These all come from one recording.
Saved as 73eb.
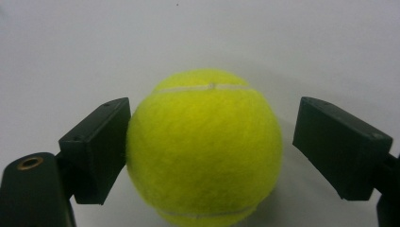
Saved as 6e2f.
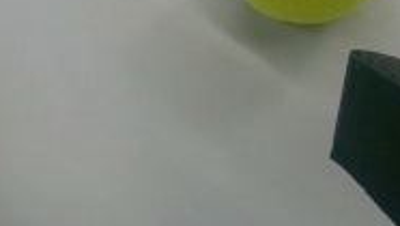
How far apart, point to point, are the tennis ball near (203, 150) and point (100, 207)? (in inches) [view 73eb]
Somewhere around 4.2 inches.

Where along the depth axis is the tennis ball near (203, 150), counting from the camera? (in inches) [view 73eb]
2.7 inches from the camera.

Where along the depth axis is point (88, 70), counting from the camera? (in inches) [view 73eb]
I'd estimate 6.6 inches.

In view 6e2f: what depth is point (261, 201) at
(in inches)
Estimated at 7.6 inches.

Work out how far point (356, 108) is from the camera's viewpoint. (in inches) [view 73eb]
Point (356, 108) sits about 4.5 inches away.

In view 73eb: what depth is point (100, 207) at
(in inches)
5.3 inches, roughly.

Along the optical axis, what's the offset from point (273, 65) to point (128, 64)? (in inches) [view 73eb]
Point (128, 64) is 1.0 inches farther back.

